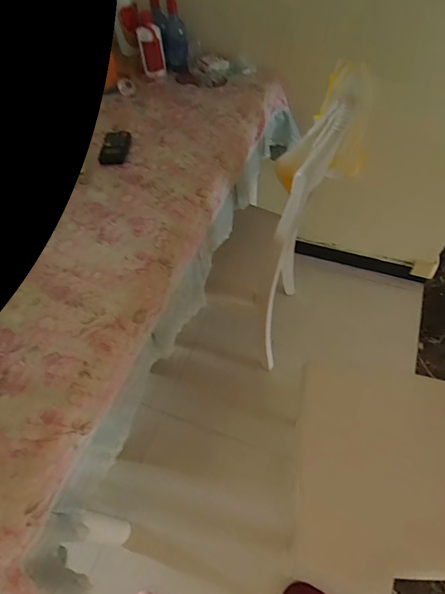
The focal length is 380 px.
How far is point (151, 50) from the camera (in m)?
1.01
